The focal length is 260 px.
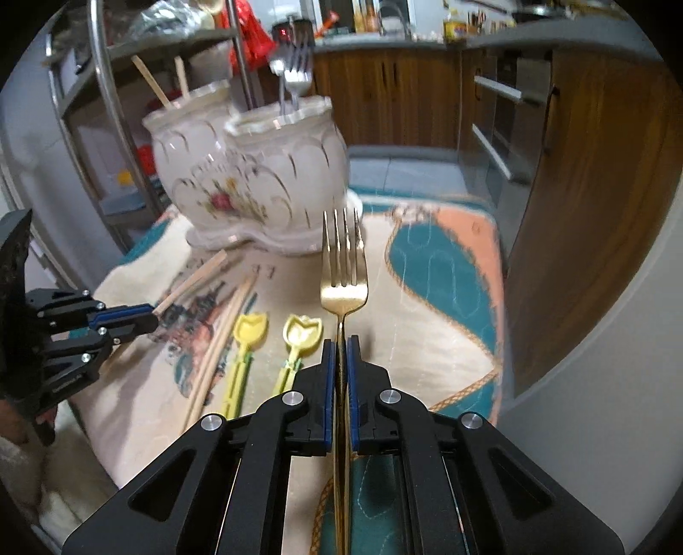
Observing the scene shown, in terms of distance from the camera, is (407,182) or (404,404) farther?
(407,182)

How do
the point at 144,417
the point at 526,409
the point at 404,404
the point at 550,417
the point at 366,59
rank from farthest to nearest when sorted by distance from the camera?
the point at 366,59, the point at 526,409, the point at 550,417, the point at 144,417, the point at 404,404

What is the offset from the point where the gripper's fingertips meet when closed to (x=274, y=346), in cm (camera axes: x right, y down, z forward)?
(-4.6, 0.6, 3.9)

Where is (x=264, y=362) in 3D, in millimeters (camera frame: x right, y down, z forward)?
(-50, 52, 160)

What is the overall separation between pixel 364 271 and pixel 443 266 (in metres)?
0.083

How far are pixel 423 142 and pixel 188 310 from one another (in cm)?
160.9

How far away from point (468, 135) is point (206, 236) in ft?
4.381

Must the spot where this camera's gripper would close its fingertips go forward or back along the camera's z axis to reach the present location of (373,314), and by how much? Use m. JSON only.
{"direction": "forward", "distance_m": 0.047}

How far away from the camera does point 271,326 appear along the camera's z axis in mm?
180

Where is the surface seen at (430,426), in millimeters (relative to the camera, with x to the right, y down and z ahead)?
(25, 42, 64)

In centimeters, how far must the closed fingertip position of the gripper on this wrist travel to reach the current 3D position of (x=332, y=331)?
4.3

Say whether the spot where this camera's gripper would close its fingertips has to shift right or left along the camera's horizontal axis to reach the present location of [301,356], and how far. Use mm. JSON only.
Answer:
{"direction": "left", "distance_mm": 27}

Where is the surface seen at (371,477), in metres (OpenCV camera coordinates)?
(0.015, 0.099, 0.106)

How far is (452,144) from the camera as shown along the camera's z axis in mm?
1348

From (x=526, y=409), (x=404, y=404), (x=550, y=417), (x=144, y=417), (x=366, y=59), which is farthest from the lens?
(x=366, y=59)

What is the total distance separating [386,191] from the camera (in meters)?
0.277

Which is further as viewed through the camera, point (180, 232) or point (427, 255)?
point (180, 232)

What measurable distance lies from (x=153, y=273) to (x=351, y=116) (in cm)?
152.1

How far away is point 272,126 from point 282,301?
0.124m

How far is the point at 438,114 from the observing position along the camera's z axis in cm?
122.6

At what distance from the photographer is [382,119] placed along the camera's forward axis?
133.9 cm

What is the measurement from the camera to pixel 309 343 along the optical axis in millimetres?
164

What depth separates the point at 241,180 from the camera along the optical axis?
16.4cm

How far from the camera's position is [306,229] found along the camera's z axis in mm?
195

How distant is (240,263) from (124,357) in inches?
5.71

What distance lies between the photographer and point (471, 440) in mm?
57

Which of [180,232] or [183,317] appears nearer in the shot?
[183,317]
